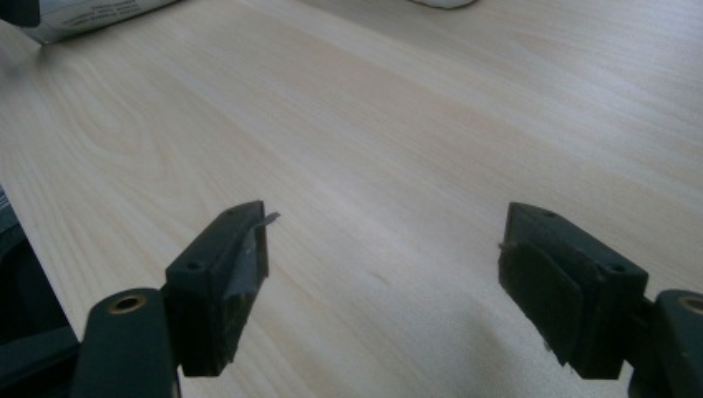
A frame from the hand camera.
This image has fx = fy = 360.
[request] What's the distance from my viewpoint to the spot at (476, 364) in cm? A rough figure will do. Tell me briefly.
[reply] 12 centimetres from the camera.
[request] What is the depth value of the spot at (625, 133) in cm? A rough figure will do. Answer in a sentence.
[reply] I'd say 16 centimetres.
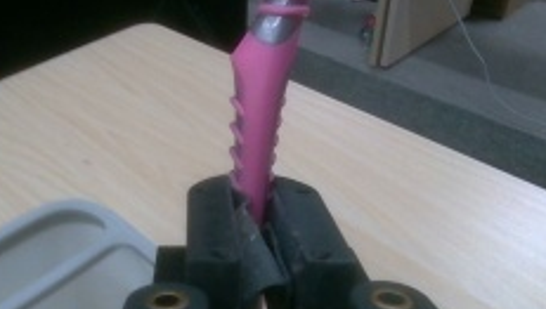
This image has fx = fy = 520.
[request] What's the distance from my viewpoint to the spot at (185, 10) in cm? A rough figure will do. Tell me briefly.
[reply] 93 centimetres from the camera.
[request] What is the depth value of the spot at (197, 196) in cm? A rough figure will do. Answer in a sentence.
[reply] I'd say 9 centimetres.
